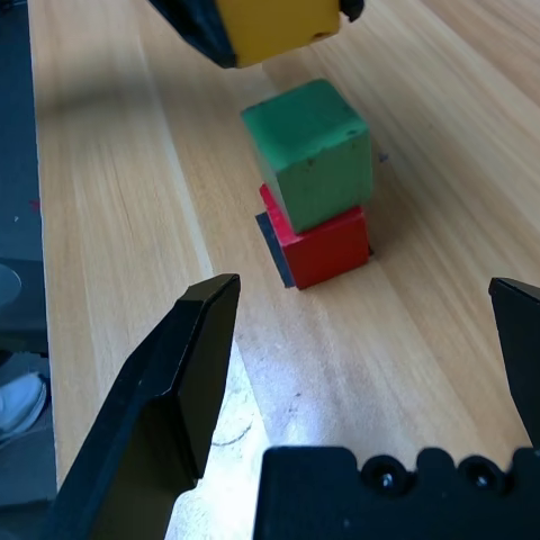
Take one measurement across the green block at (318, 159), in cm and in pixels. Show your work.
Physical span ≈ 5.5 cm
Edge pixels: (289, 91), (341, 212)
Span in the image = √((341 − 289)² + (212 − 91)²) = 132 px
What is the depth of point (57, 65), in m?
0.362
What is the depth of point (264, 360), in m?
0.207
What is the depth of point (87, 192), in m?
0.280
